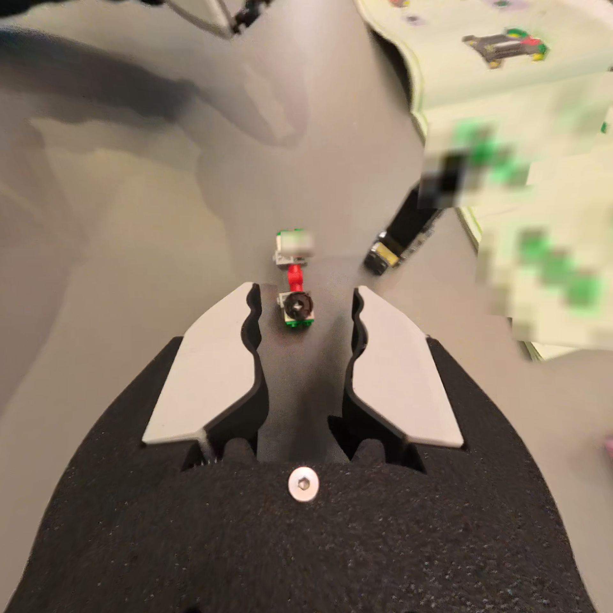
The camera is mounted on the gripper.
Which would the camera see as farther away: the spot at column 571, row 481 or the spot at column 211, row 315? The spot at column 571, row 481
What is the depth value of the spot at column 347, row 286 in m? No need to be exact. 0.17 m
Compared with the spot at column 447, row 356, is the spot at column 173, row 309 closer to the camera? No
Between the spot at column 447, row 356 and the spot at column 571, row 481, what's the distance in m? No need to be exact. 0.13 m
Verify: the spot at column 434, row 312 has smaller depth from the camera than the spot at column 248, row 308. No
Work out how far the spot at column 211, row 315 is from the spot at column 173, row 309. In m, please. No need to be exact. 0.07 m
